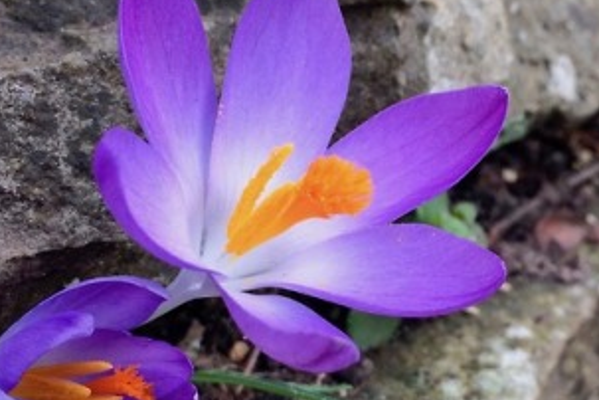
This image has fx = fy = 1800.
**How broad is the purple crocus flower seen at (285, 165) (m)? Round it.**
0.06 m

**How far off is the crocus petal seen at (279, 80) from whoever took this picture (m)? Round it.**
0.24 m

